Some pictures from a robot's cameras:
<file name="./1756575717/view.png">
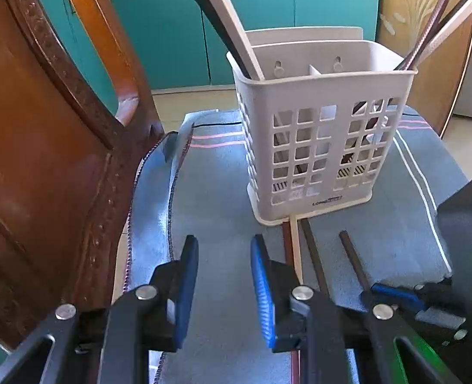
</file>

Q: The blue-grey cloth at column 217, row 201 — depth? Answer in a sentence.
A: The camera is 27.4 cm from the blue-grey cloth at column 217, row 201.
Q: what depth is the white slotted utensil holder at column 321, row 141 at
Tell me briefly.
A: Close to 19.1 cm.
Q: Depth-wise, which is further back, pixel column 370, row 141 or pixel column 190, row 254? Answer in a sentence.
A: The more distant is pixel column 370, row 141.
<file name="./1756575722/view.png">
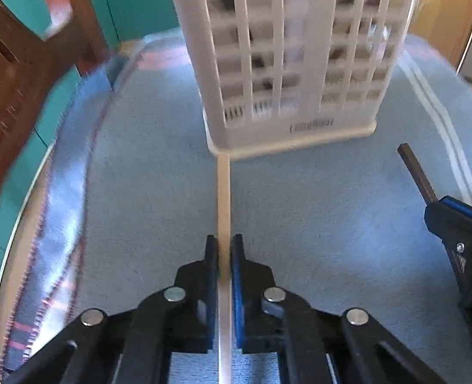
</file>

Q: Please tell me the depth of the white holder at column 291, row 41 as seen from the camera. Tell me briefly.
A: 10.4 cm.
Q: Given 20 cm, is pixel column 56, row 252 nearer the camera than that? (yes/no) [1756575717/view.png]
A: Yes.
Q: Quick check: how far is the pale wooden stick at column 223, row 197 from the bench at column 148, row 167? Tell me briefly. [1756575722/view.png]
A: Looks like 5.4 cm.
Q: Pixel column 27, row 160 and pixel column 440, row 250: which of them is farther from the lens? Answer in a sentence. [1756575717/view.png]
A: That's pixel column 440, row 250.
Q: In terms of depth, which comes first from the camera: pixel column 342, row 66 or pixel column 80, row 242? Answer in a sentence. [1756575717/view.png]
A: Pixel column 80, row 242 is nearer.
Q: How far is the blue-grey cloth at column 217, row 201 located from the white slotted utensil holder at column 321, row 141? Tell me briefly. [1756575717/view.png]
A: Roughly 12.7 cm.
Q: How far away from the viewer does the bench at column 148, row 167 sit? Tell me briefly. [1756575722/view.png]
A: Approximately 16.3 cm.
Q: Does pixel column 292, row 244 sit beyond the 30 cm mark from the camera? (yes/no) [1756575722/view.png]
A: No.
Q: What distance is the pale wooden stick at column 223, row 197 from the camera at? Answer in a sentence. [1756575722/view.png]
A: The depth is 15.1 cm.
